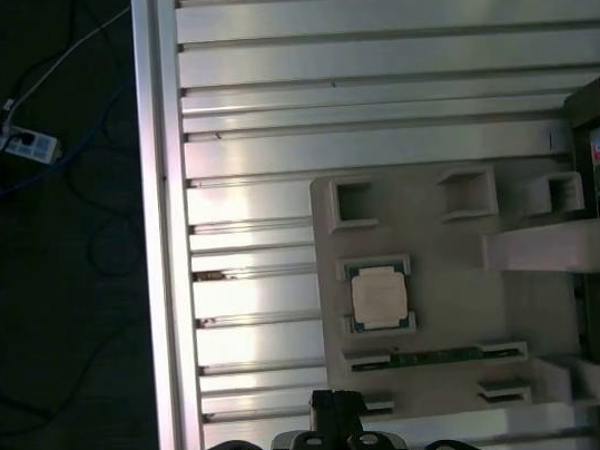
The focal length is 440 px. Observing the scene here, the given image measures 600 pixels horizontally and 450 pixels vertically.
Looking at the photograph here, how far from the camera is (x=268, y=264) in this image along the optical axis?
37.5 cm

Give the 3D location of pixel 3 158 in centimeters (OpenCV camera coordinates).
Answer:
(-80.5, -18.0, 120.6)

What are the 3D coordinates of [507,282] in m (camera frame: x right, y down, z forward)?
(0.176, 0.049, 0.369)

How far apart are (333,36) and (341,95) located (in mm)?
54

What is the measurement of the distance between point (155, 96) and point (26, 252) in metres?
1.02

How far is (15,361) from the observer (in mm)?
1167

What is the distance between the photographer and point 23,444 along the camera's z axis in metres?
1.16

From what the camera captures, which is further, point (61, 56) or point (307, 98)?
point (61, 56)

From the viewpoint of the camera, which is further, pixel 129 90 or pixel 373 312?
pixel 129 90

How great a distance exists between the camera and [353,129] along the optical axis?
0.39 meters

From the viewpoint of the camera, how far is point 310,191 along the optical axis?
0.38 m

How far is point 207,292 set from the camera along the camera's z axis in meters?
0.37

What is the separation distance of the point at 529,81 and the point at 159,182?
336 millimetres

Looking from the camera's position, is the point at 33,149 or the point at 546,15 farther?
the point at 33,149

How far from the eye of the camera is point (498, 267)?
350mm

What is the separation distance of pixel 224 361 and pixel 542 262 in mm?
254

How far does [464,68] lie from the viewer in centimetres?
39.0

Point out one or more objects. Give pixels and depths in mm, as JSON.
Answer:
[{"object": "cpu", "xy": [379, 300], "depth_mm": 352}, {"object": "grey tray", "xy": [452, 323], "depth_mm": 365}]
